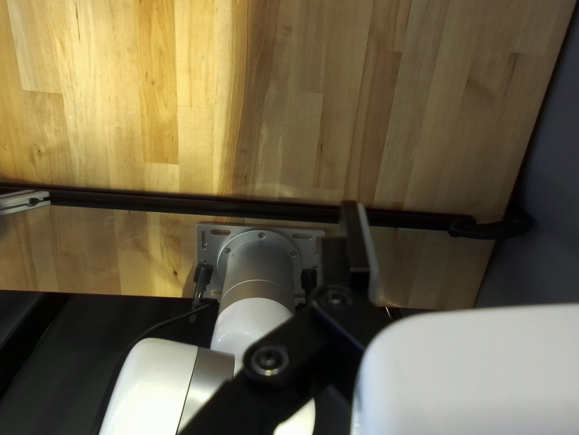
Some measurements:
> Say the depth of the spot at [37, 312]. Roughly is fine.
96 cm.
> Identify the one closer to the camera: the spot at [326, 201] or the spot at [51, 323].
The spot at [326, 201].
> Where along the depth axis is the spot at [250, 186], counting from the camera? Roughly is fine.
60 cm.
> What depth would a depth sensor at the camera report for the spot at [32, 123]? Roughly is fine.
55 cm.
